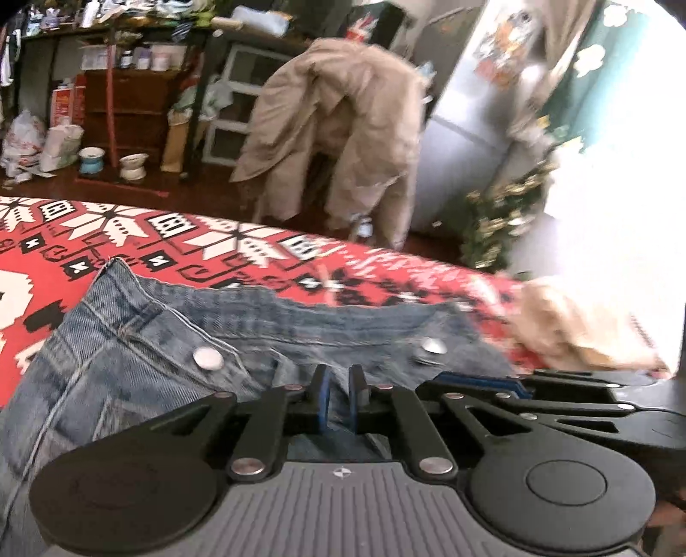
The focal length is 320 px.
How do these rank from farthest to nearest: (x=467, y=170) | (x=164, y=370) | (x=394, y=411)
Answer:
(x=467, y=170), (x=164, y=370), (x=394, y=411)

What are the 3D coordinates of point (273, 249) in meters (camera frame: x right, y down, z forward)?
(-0.065, -0.046, 0.291)

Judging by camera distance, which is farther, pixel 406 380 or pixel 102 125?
pixel 102 125

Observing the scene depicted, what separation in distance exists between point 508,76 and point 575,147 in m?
0.491

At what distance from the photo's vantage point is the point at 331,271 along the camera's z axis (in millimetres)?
302

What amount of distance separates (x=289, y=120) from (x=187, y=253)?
0.712 metres

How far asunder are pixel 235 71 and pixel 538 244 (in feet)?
5.456

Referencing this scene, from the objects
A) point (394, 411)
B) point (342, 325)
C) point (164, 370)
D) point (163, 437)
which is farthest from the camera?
point (342, 325)

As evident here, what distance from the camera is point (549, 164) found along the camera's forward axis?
1136mm

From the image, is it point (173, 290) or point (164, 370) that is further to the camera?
point (173, 290)

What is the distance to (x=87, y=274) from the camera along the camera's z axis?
0.181 metres

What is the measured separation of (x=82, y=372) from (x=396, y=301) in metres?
0.265

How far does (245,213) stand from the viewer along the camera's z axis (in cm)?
121.7

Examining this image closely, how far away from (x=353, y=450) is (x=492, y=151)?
1.664 meters

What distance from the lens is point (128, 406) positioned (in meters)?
0.128

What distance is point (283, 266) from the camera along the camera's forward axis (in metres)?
0.280

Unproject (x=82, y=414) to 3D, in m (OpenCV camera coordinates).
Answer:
(-0.129, 0.057, 0.110)

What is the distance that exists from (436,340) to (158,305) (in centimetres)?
21.7

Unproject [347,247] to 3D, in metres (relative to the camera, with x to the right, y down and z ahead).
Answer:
(0.004, -0.056, 0.347)

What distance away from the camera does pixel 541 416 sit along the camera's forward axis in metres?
0.098

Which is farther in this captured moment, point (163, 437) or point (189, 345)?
point (189, 345)

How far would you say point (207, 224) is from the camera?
278 millimetres

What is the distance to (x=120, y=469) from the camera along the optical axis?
0.049 m
